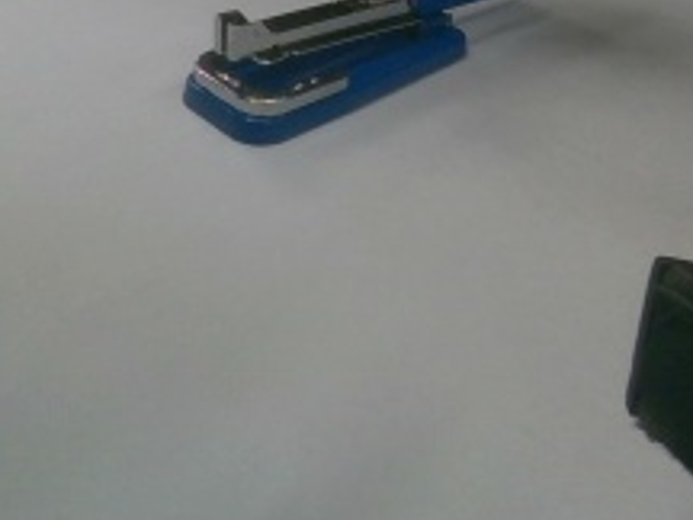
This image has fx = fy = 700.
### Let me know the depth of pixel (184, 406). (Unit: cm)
17.6 cm

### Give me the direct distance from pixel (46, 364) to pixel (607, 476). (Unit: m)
0.144 m

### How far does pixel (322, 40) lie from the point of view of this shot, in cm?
28.5 cm

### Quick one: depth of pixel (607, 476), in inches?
7.0 in

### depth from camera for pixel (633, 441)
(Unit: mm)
186 mm

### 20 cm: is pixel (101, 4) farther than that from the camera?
Yes

